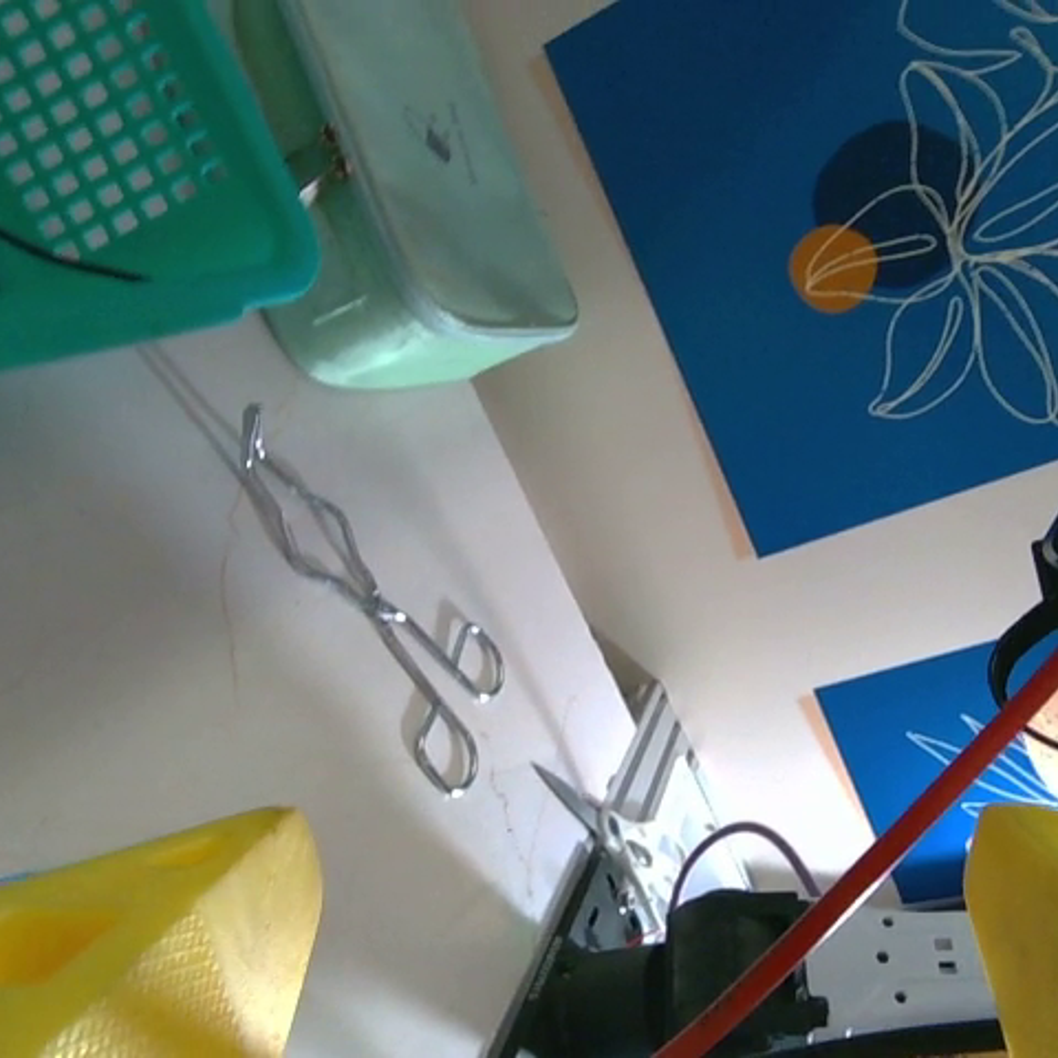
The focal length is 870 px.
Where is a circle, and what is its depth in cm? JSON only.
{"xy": [834, 263], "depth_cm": 61.8}
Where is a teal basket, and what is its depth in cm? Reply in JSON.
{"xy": [100, 142], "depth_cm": 31.8}
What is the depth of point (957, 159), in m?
0.578
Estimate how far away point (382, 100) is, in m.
0.458
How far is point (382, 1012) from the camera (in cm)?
37.5
